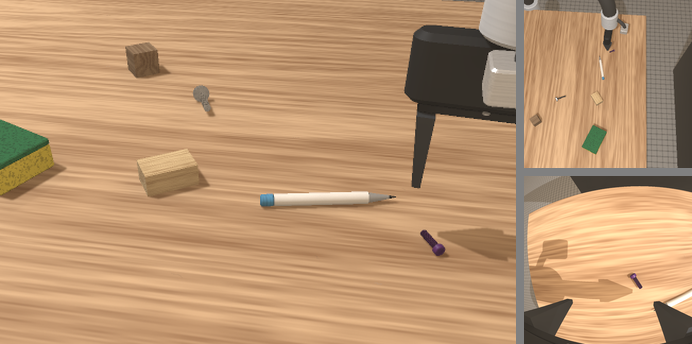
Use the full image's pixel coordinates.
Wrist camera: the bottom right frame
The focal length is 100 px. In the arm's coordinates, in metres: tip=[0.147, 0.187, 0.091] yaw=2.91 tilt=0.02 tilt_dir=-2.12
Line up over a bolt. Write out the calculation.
Bolt: at (636, 280)
Where the gripper would land: (613, 291)
Offset right in the picture ≈ 0.032 m
Offset up in the picture ≈ 0.020 m
Picture right, in the arm's axes = (cos(yaw), sin(yaw)) = (cos(2.91), sin(2.91)) = (-0.973, 0.230)
Picture up, in the arm's axes = (-sin(yaw), cos(yaw)) = (-0.230, -0.973)
Move = offset right × picture right + offset up × picture up = 0.032 × (-0.973, 0.230) + 0.020 × (-0.230, -0.973) = (-0.036, -0.012) m
New position = tip + move = (0.147, 0.187) + (-0.036, -0.012) = (0.111, 0.175) m
Length of the move = √((-0.036)² + (-0.012)²) = 0.038 m
Lined up to begin with (within 0.02 m)? 0.038 ≥ 0.02, so no
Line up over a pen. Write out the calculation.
Pen: at (687, 295)
Where the gripper would land: (613, 291)
Offset right in the picture ≈ 0.127 m
Offset up in the picture ≈ -0.011 m
Picture right, in the arm's axes = (cos(yaw), sin(yaw)) = (cos(2.91), sin(2.91)) = (-0.973, 0.230)
Picture up, in the arm's axes = (-sin(yaw), cos(yaw)) = (-0.230, -0.973)
Move = offset right × picture right + offset up × picture up = 0.127 × (-0.973, 0.230) + (-0.011) × (-0.230, -0.973) = (-0.121, 0.040) m
New position = tip + move = (0.147, 0.187) + (-0.121, 0.040) = (0.026, 0.227) m
Length of the move = √((-0.121)² + 0.040²) = 0.127 m
Lined up to begin with (within 0.02 m)? 0.127 ≥ 0.02, so no
